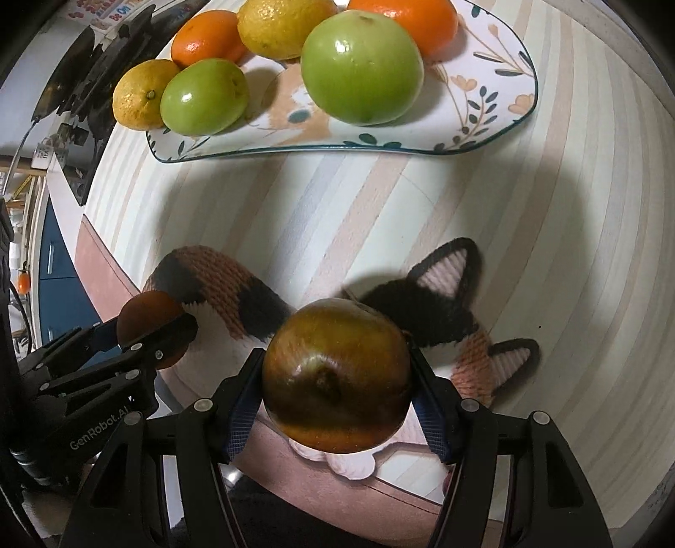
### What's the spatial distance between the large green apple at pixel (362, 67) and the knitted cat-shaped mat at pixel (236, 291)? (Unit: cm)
Close to 13.1 centimeters.

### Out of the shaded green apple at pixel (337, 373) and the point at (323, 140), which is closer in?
The shaded green apple at pixel (337, 373) is nearer the lens.

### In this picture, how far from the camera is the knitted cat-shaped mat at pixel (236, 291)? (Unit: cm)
Somewhere near 14.5 centimeters.

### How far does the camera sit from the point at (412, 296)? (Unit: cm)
Its depth is about 12.0 centimeters.

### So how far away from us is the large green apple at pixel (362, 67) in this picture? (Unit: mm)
It's roughly 73 millimeters from the lens.

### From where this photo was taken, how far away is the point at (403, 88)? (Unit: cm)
That's 7.9 centimeters.

